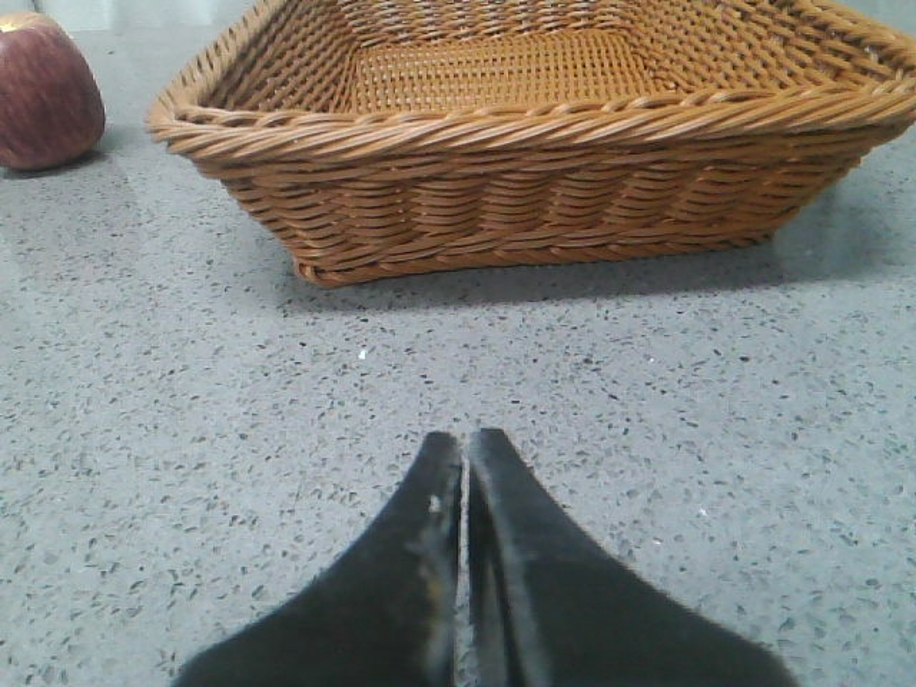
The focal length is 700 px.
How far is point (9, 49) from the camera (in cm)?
31.6
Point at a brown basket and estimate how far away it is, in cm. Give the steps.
Position in the image: (503, 156)
Edges: (165, 143), (883, 143)
Span in pixels = 883 - 165 = 718 px
Physical span ≈ 20.4 cm
Depth = focal length · physical span / span in pixels = 700 · 20.4 / 718 = 19.9 cm
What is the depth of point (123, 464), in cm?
18.5
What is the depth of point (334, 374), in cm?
21.1
